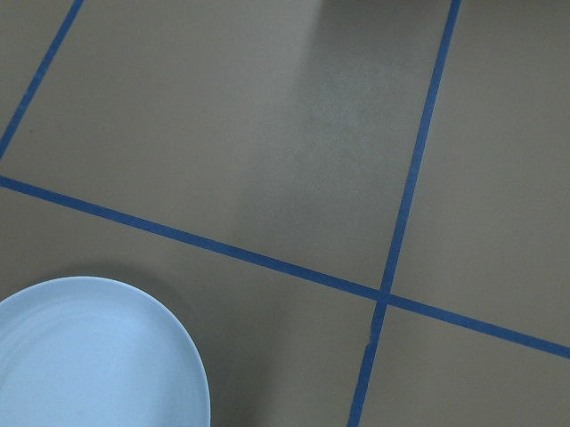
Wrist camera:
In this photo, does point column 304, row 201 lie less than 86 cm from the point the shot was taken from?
Yes.

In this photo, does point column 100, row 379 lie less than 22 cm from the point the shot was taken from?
No.

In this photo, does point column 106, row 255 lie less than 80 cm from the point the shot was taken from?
Yes.

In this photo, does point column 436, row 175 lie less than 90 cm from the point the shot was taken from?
Yes.

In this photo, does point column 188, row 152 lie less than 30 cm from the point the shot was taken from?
No.

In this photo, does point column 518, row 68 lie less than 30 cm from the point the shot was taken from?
No.

